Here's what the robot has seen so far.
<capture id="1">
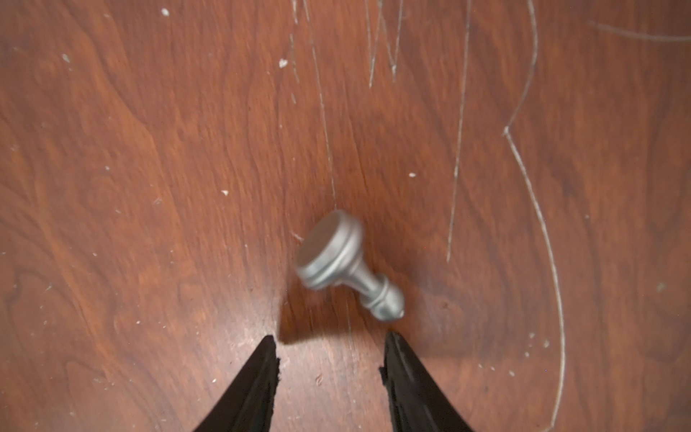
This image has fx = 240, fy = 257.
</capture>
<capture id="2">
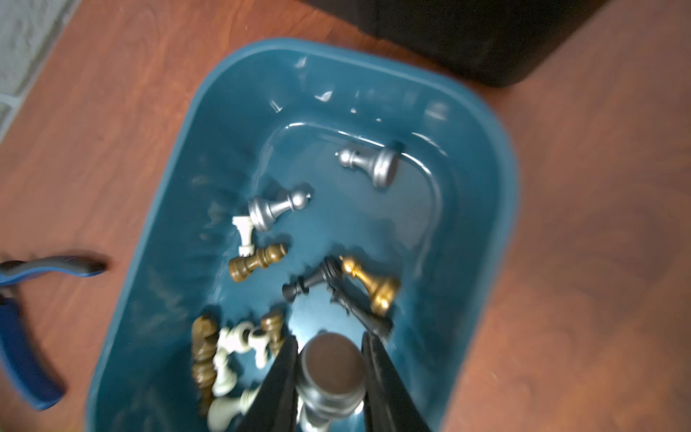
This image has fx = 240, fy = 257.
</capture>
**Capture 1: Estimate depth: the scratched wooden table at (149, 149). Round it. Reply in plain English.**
From where the picture was taken, the scratched wooden table at (149, 149) is about 4 inches away.

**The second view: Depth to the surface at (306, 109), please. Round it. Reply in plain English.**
From the lens, the surface at (306, 109) is about 7 inches away.

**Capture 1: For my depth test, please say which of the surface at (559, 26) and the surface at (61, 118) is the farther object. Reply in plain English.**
Depth comparison of the surface at (559, 26) and the surface at (61, 118): the farther is the surface at (61, 118).

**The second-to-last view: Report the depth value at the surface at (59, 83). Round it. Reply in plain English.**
The surface at (59, 83) lies at roughly 3 inches from the camera.

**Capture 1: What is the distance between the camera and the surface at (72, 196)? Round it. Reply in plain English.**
The distance between the lens and the surface at (72, 196) is 4 inches.

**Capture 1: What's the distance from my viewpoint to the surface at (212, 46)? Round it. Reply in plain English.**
The distance from the camera to the surface at (212, 46) is 3 inches.

